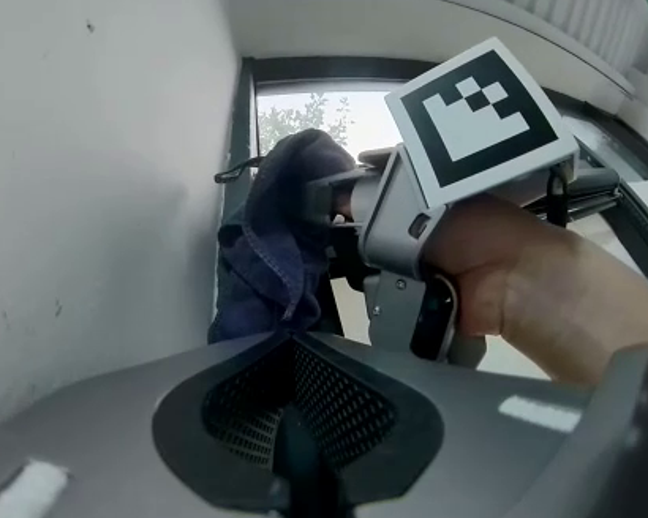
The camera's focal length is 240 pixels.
### Determine whether the surface at 406,266 is located at a distance greater than 50mm from the camera.
A. Yes
B. No
A. Yes

### When you look at this picture and think about how far things are from the camera, which would you say is nearer, the surface at 196,256 or the surface at 231,351?
A. the surface at 196,256
B. the surface at 231,351
B. the surface at 231,351

### Relative to the camera, is the surface at 269,416 farther off than the surface at 65,274?
A. Yes
B. No
A. Yes

### I'd like to know how much farther the surface at 198,274 is than the surface at 95,206 from where the camera is.
A. 97mm
B. 49mm
A. 97mm

### Quick check: how far is the surface at 269,416 from the surface at 406,266?
A. 42mm
B. 88mm
B. 88mm

### Please determine how far apart the surface at 65,274 and the surface at 95,206 are.
A. 18mm
B. 46mm
C. 29mm
D. 11mm
C. 29mm

### Please compute the straight-line distance between the surface at 196,256 and the surface at 198,274.
13mm.

